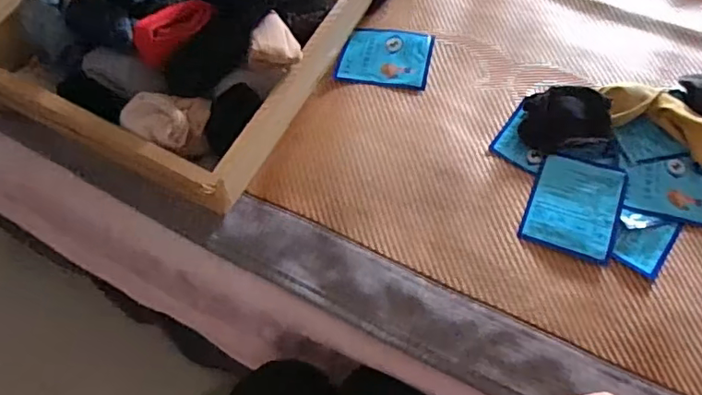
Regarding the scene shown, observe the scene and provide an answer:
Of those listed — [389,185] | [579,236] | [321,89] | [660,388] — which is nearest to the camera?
[660,388]

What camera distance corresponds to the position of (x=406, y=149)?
58.1 centimetres

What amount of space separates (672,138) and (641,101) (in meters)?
0.05

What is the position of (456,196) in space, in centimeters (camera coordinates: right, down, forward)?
(10.8, -0.2, 55.0)

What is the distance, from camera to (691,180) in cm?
52.8

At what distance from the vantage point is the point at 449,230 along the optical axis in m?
0.54

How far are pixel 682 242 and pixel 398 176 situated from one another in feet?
0.94

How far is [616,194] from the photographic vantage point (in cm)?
52.5

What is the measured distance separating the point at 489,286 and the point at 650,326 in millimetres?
146

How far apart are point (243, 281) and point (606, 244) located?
0.36 metres

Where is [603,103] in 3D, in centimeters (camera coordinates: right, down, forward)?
(26.8, -9.9, 54.9)

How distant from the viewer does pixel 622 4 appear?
0.67m

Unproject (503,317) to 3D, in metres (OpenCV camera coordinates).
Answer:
(0.138, 0.108, 0.492)

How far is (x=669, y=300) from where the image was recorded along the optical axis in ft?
1.57

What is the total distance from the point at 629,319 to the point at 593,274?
49mm

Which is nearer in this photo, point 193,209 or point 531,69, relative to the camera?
point 193,209

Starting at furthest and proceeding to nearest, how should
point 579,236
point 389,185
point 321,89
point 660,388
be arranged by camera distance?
1. point 321,89
2. point 389,185
3. point 579,236
4. point 660,388

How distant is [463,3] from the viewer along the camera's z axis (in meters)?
0.68

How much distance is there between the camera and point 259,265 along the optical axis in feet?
1.83

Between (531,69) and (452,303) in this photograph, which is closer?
(452,303)

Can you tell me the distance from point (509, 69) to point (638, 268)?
0.27 meters

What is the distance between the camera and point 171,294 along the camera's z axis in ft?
2.23

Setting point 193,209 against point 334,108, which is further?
point 334,108
